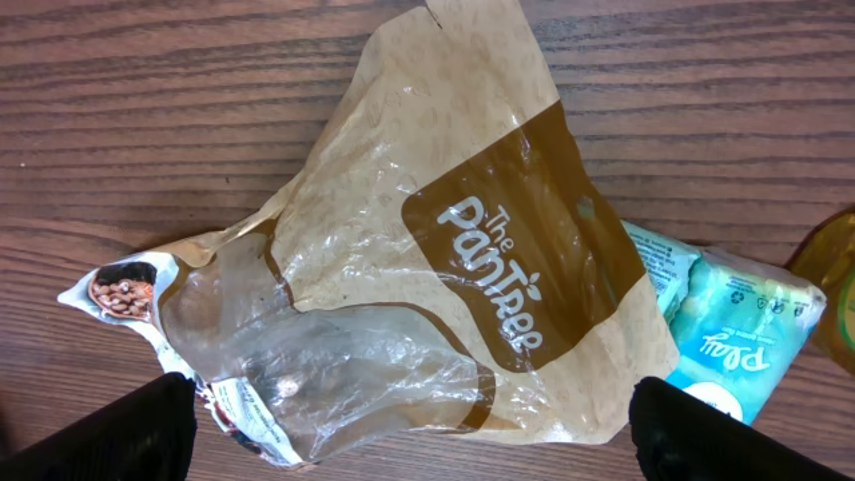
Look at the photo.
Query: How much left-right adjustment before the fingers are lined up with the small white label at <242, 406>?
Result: Looks like 7.9 centimetres left.
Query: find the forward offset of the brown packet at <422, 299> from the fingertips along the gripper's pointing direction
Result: Approx. 4.8 centimetres.
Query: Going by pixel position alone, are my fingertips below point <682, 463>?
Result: No.
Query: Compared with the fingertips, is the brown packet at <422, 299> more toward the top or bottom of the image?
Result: The brown packet at <422, 299> is nearer the top of the image than the fingertips.
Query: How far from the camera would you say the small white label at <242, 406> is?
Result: 18.8 centimetres or so.
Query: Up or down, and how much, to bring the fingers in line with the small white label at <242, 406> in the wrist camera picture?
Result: About 7.3 centimetres down.
